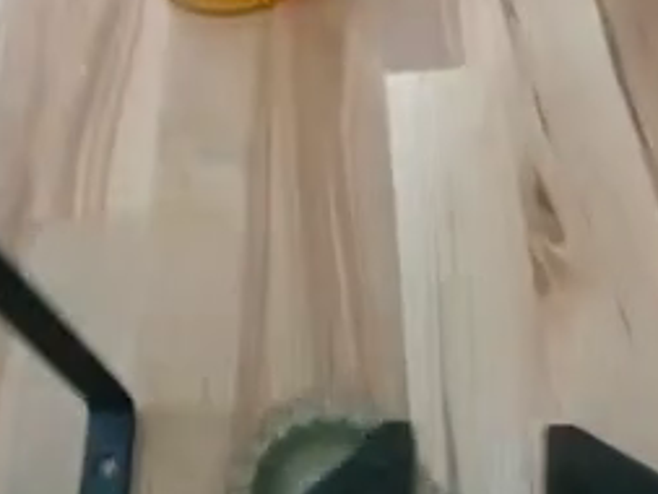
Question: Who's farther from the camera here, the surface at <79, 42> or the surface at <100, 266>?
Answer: The surface at <79, 42>

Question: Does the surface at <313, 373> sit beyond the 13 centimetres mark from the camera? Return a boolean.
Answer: True

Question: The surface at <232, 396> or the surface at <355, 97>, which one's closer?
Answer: The surface at <232, 396>

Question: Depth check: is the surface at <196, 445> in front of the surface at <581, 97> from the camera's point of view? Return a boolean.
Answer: True

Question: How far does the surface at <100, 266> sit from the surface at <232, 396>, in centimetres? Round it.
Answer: Around 7 centimetres

